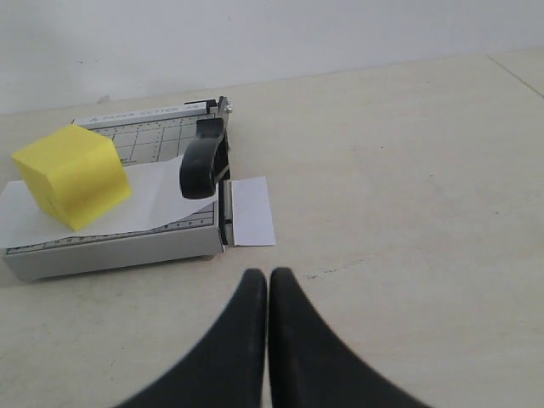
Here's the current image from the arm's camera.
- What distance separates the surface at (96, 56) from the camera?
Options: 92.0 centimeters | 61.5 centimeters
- 61.5 centimeters
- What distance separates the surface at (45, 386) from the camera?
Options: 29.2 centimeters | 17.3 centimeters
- 29.2 centimeters
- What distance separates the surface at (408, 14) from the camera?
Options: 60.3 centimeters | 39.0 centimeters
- 60.3 centimeters
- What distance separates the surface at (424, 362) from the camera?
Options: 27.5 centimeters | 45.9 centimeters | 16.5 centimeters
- 27.5 centimeters
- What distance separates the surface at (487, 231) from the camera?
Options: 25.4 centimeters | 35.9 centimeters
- 35.9 centimeters
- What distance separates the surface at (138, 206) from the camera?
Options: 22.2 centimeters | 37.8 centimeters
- 37.8 centimeters
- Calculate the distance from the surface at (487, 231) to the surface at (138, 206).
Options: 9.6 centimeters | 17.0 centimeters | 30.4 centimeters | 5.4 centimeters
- 30.4 centimeters
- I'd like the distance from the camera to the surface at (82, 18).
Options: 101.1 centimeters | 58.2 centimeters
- 58.2 centimeters
